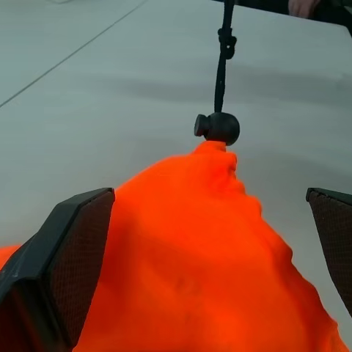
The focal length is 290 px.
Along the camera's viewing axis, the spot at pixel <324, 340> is 93 mm out.
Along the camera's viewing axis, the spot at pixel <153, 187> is 113 mm out.
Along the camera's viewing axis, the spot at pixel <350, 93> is 360 mm out.
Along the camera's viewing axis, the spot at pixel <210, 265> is 94 mm out.
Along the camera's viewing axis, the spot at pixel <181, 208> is 106 mm out.
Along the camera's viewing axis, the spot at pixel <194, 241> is 99 mm out.
